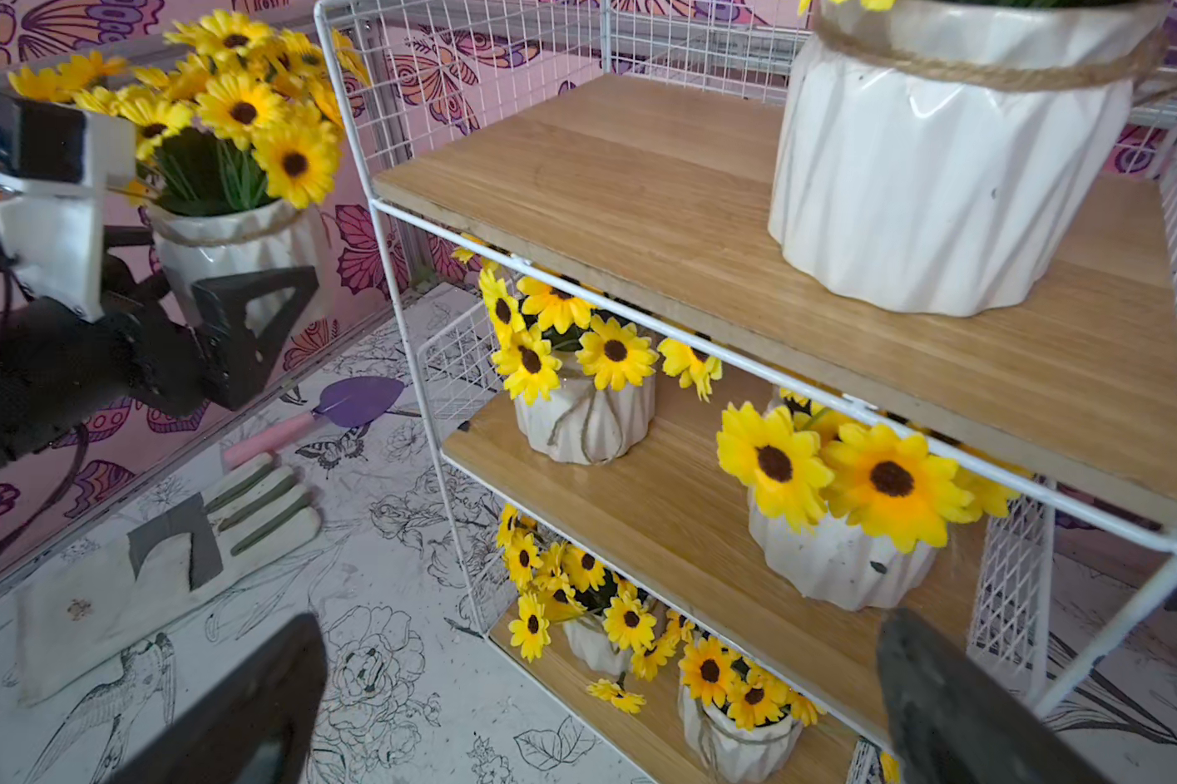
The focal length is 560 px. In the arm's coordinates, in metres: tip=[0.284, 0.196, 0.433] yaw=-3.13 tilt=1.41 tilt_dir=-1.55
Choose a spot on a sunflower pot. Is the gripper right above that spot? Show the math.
Sunflower pot: pixel (238, 249)
Where the gripper would land: below the image
Gap right in the image: about -0.208 m
Gap up in the image: about 0.227 m
Image right, in the arm's axes = (cos(yaw), sin(yaw)) = (cos(-3.13), sin(-3.13)) = (-1.000, -0.012)
Image up, in the arm's axes = (-sin(yaw), cos(yaw)) = (0.012, -1.000)
Move = gap right * image right + gap up * image up = -0.208 * (-1.000, -0.012) + 0.227 * (0.012, -1.000) = (0.211, -0.225) m
New position = tip + move = (0.284, 0.196) + (0.211, -0.225) = (0.495, -0.029) m
Distance to move = sqrt(0.211^2 + (-0.225)^2) = 0.308 m
Lined up (within 0.02 m)? 0.308 >= 0.02, so no
